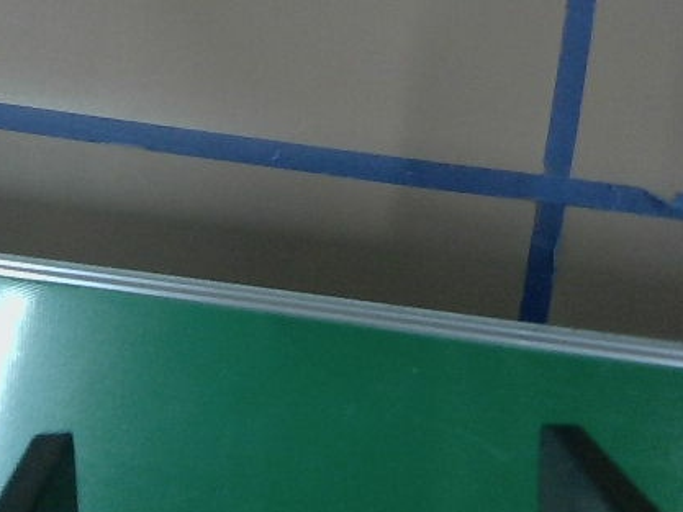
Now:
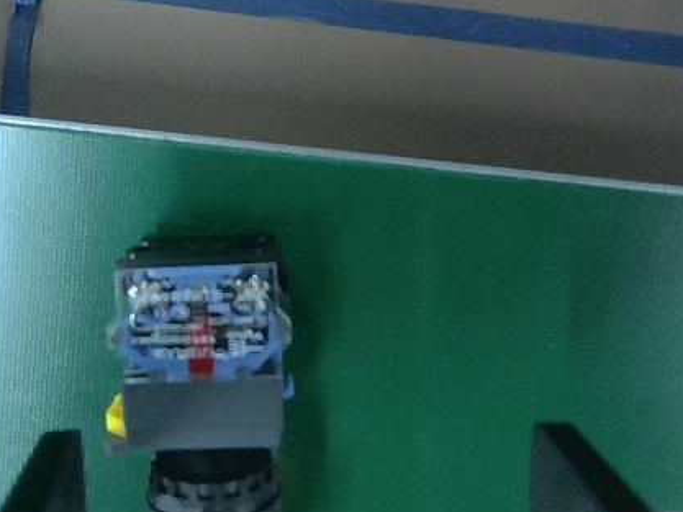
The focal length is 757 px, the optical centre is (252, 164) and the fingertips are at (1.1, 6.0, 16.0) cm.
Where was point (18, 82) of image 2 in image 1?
out of view
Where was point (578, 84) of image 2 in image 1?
[365, 204]
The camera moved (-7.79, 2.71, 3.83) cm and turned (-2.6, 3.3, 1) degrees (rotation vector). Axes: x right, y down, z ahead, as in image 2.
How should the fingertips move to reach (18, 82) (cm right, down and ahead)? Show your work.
Same point in image 1: out of view, so can't triangulate
Depth by eye ~ 24.2 cm
Right of the camera = (x - centre x) * depth / focal length = (18 - 252) * 24.2 / 757 = -7.5 cm
Down from the camera = (y - centre y) * depth / focal length = (82 - 164) * 24.2 / 757 = -2.6 cm
Offset = (right, down, depth) - fingertips = (-7.5, -2.6, 24.2) - (1.1, 6.0, 16.0) = (-8.6, -8.6, 8.2) cm
Is that point where the fingertips would close? no
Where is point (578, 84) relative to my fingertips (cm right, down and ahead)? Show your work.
Same point in image 1: (365, 204)
Lens distortion: small
Corrected for the turn = (365, 204) rotated by (2.6, -3.3, -1) degrees = (321, 168)
Parallax in x = 321 - 578 = -257 px
Pixels from centre = 321 - 252 = 69 px
Depth = (focal length * move right - pixels from centre * move ahead) / parallax = (757 * (-7.79) - 69 * 3.83) / (-257) = (-5897.03 - 264.27) / (-257) = -6161.3 / (-257) = 24.0 cm
Right of the camera = (x - centre x) * depth / focal length = (578 - 252) * 24.0 / 757 = 10.3 cm
Down from the camera = (y - centre y) * depth / focal length = (84 - 164) * 24.0 / 757 = -2.5 cm
Offset = (right, down, depth) - fingertips = (10.3, -2.5, 24.0) - (1.1, 6.0, 16.0) = (9.2, -8.5, 8.0) cm
Is that point where the fingertips would close? no
